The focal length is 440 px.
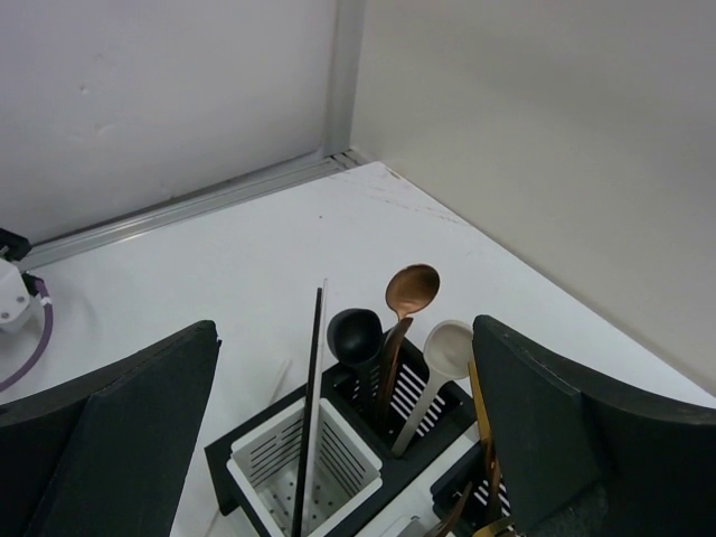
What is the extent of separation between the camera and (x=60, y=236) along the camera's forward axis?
695 millimetres

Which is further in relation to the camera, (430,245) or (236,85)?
(236,85)

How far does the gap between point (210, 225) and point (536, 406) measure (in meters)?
0.640

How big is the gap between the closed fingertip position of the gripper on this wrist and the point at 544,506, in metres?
0.078

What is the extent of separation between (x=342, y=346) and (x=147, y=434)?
0.861 feet

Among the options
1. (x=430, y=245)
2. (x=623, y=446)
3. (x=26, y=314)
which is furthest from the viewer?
(x=430, y=245)

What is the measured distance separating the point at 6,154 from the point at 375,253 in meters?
0.516

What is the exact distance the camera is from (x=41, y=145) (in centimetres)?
60.1

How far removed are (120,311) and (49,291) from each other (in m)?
0.096

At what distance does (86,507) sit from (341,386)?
11.09 inches

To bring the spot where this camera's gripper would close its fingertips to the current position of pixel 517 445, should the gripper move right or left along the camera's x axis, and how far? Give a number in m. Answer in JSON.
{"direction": "right", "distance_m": 0.044}

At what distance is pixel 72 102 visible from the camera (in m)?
0.594

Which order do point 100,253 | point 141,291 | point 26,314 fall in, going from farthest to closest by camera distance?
point 100,253 > point 141,291 > point 26,314

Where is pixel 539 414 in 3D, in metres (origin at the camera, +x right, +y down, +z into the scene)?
(0.038, 0.030, 0.093)

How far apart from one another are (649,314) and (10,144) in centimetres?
87.7

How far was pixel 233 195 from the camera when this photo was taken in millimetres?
751

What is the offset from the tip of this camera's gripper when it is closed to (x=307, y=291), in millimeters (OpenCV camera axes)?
(-66, 8, 447)

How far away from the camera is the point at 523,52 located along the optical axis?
0.580 meters

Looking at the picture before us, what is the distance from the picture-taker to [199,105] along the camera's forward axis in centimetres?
72.5

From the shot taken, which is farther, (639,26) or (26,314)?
(639,26)

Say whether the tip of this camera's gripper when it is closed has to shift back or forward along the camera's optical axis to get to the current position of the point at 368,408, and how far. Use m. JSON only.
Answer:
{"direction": "forward", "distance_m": 0.217}

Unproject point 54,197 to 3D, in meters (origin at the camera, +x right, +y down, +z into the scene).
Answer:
(-0.457, -0.111, 0.654)

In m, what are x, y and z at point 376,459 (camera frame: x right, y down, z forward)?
(0.011, 0.131, 0.307)

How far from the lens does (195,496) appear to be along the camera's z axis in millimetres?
394

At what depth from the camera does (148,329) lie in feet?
1.698

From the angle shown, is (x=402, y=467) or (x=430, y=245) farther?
(x=430, y=245)

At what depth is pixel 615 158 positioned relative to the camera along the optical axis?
1.784 feet
